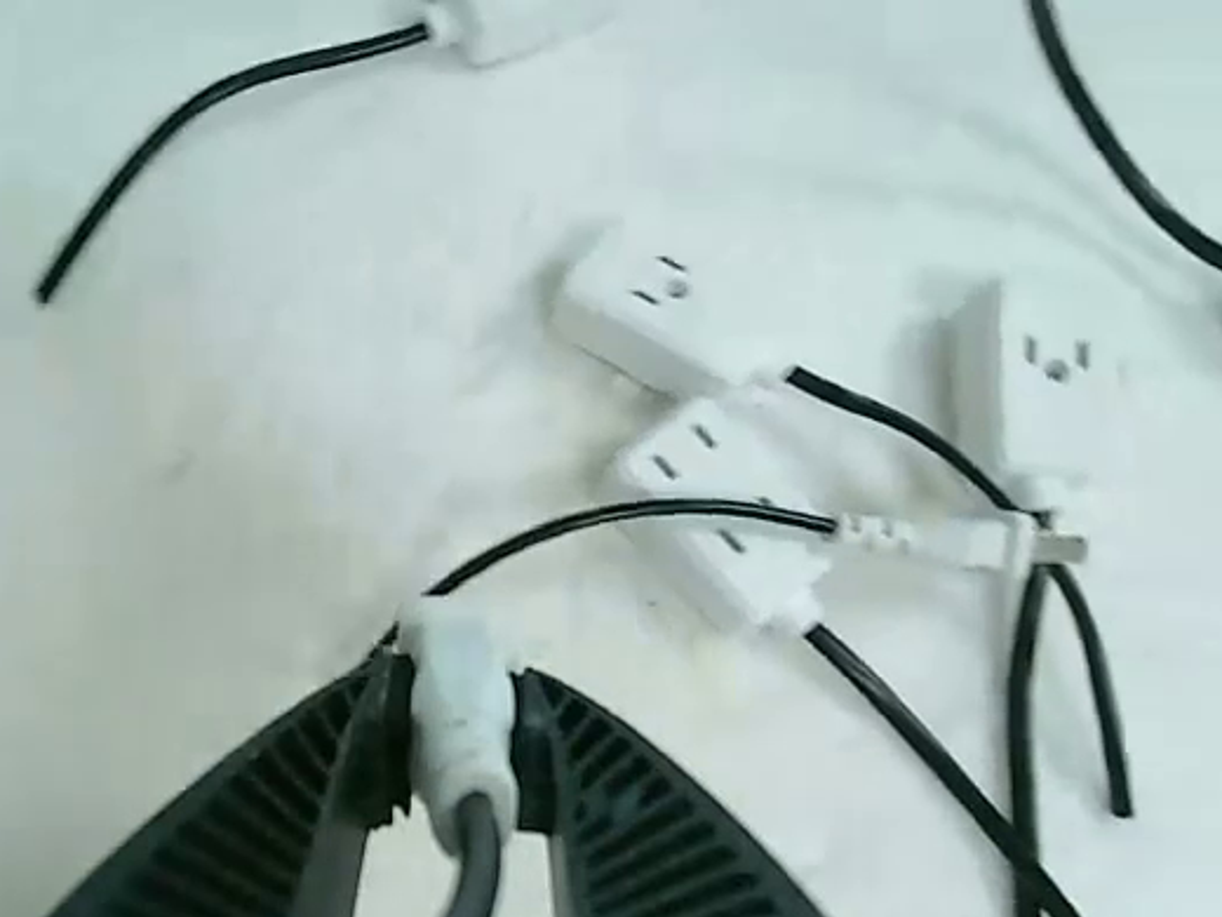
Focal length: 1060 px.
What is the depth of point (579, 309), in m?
0.266
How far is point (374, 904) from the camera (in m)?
0.220
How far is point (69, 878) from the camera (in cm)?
21.9
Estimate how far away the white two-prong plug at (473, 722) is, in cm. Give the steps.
Physical span ≈ 1.3 cm
Edge pixels: (413, 728), (516, 718)
Span in pixels = sqrt((516 - 413)^2 + (728 - 718)^2) = 103 px
Depth = focal length * physical span / span in pixels = 1060 * 1.3 / 103 = 13.4 cm
